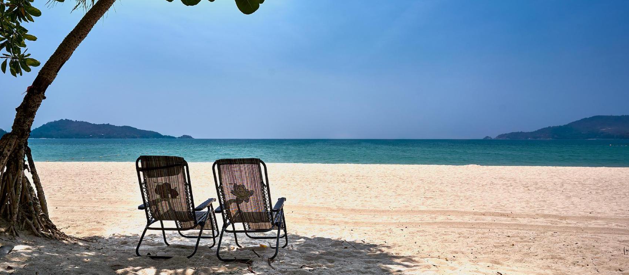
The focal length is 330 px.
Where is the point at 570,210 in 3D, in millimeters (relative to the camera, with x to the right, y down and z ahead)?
(4499, 1295, 6155)

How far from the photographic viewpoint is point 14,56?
10.1 ft

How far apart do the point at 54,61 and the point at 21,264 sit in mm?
2066

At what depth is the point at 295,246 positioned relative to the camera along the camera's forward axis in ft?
12.7

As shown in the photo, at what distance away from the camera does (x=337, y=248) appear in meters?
3.86

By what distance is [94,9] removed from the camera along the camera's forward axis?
3.56m

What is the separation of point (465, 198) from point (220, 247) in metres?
5.47

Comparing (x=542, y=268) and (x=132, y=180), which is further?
(x=132, y=180)

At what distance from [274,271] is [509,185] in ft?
27.0

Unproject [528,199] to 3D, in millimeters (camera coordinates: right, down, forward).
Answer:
(4430, 1293, 7188)

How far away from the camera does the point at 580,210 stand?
6.15 m

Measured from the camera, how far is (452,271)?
3.18 metres

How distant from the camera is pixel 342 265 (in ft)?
10.8

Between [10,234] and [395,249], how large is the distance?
3967mm

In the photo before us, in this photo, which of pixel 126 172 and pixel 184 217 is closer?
pixel 184 217

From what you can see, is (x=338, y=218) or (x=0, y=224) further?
(x=338, y=218)

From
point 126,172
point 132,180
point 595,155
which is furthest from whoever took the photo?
point 595,155

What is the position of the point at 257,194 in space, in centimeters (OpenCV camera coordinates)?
(-60, 59, 343)

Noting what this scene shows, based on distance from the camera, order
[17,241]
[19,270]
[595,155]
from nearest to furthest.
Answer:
[19,270] → [17,241] → [595,155]

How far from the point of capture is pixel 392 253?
147 inches

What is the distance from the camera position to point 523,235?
4601mm

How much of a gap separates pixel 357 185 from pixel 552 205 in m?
4.14

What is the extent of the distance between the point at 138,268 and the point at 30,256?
917mm
